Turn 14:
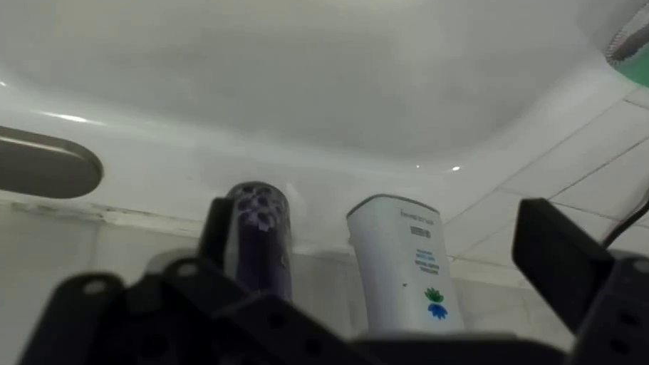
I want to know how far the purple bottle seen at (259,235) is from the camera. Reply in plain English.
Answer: In camera coordinates, the purple bottle seen at (259,235) has a depth of 35.7 centimeters.
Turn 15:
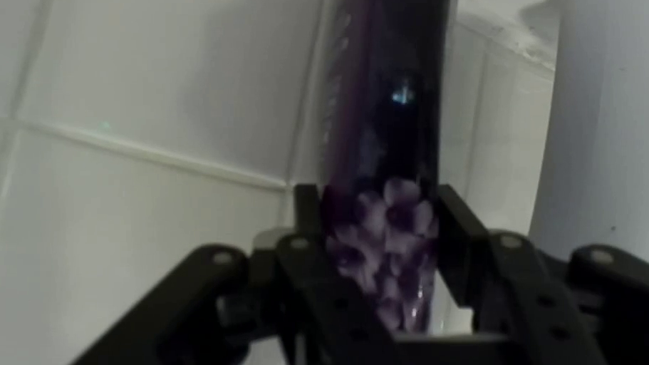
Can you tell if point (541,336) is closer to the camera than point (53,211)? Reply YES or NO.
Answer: YES
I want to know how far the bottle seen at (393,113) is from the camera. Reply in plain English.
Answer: The z-distance from the camera to the bottle seen at (393,113) is 15.1 centimeters.
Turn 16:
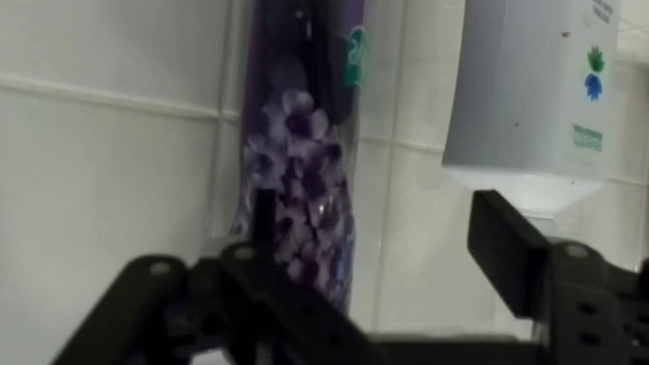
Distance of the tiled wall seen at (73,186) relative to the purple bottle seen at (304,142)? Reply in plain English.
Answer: The straight-line distance between the purple bottle seen at (304,142) and the tiled wall seen at (73,186) is 9.4 centimeters.
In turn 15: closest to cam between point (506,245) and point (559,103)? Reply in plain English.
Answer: Between point (559,103) and point (506,245), the nearer to the camera turns out to be point (506,245).
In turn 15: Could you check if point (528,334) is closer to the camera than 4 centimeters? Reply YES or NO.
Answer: NO
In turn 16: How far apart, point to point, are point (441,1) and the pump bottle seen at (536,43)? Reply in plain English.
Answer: As the crow flies, point (441,1) to the pump bottle seen at (536,43) is 12.7 centimeters.
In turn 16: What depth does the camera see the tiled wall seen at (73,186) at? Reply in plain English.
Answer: Seen from the camera, the tiled wall seen at (73,186) lies at a depth of 19.5 centimeters.
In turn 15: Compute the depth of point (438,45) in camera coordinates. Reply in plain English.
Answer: The z-distance from the camera to point (438,45) is 15.8 centimeters.
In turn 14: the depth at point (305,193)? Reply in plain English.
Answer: The camera is separated from point (305,193) by 40.2 centimeters.
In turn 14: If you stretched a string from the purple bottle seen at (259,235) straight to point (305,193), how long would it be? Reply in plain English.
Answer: A straight line from the purple bottle seen at (259,235) to point (305,193) would be 6.0 centimeters long.
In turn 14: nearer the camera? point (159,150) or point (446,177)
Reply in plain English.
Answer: Checking point (159,150) against point (446,177), the one with less depth is point (159,150).
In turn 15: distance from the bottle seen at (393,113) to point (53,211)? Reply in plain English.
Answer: distance from the bottle seen at (393,113) to point (53,211) is roughly 12.2 centimeters
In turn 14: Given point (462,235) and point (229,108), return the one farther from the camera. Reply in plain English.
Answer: Depth comparison of point (462,235) and point (229,108): the farther is point (462,235).
